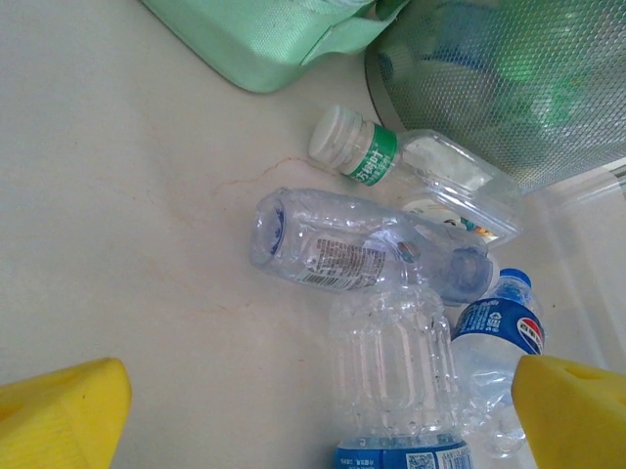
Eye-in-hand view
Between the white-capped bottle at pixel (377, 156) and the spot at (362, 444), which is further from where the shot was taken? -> the white-capped bottle at pixel (377, 156)
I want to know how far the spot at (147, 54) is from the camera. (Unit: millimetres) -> 221 mm
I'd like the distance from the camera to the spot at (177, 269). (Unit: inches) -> 7.3 in
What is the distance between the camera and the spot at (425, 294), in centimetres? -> 20.5 cm
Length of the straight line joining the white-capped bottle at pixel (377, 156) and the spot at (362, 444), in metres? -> 0.165 m
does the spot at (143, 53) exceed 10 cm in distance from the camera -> yes
